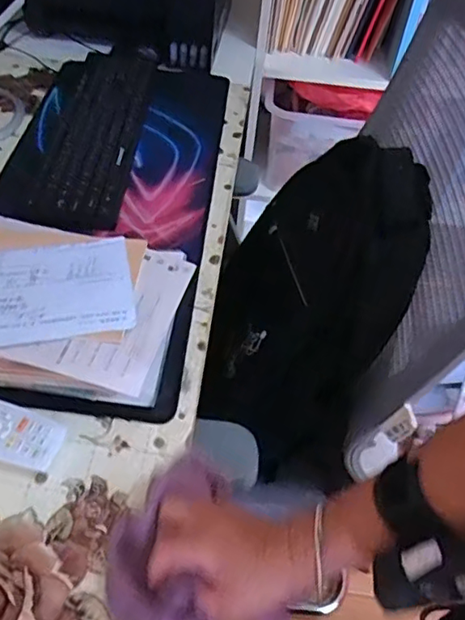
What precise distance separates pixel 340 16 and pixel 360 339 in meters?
0.73

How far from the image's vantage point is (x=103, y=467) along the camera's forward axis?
531 millimetres

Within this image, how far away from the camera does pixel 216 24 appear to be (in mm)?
973

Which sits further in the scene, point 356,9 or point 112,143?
point 356,9

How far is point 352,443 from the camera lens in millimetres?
712

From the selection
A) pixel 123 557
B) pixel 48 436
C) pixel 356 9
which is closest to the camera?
pixel 123 557

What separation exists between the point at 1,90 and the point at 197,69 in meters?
0.34

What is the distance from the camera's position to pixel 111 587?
0.45 m

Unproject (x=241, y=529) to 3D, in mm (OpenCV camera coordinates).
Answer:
(7, 172, 456)

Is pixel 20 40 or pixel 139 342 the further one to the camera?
pixel 20 40

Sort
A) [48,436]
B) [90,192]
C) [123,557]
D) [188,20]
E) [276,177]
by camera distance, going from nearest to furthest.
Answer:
[123,557] → [48,436] → [90,192] → [188,20] → [276,177]

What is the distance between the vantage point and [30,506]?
0.50 meters

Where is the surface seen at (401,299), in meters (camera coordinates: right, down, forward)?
(0.189, -0.012, 0.647)

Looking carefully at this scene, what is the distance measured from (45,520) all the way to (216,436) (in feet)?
0.76

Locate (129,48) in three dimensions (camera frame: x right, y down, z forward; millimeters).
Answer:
(-183, -467, 981)

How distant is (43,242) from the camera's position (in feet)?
2.03

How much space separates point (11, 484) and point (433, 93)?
636mm

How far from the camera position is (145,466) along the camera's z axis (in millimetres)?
536

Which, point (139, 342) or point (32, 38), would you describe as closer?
point (139, 342)

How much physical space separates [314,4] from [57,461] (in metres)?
0.96

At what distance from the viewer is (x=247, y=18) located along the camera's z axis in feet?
3.60

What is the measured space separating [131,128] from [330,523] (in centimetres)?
63.8

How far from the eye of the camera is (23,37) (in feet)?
3.29
